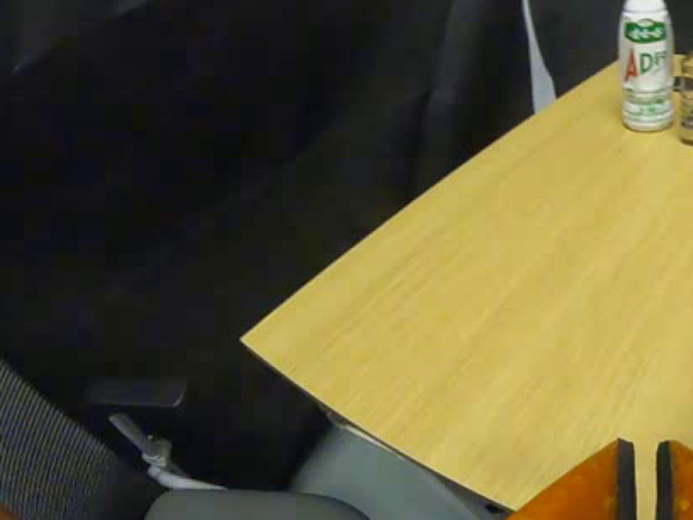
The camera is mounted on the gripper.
farther target (the spot at pixel (306, 126), the spot at pixel (184, 26))	The spot at pixel (306, 126).
the spot at pixel (362, 299) or the spot at pixel (423, 406) nearer camera	The spot at pixel (423, 406).
range to the spot at pixel (646, 384)	30.0 cm.
camera proximity the spot at pixel (683, 335) vs the spot at pixel (435, 515)	The spot at pixel (683, 335).
